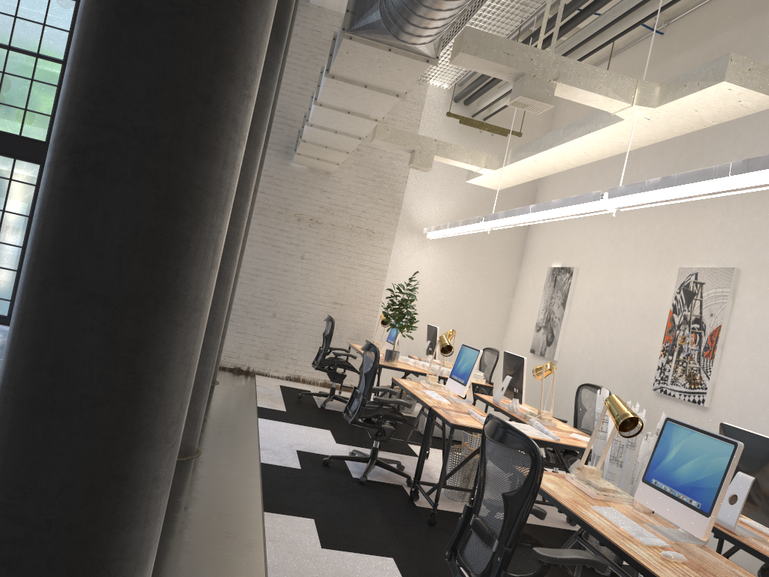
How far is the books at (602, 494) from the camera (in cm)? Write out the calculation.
Edges: (565, 478), (632, 500)
Actual span ≈ 36.4 cm
Span in the image = √((632 − 565)² + (500 − 478)²) = 71 px
Focal length ≈ 670 px
Distance from the camera = focal length × actual span ÷ span in the image = 670 × 36.4 ÷ 71 = 343.5 cm
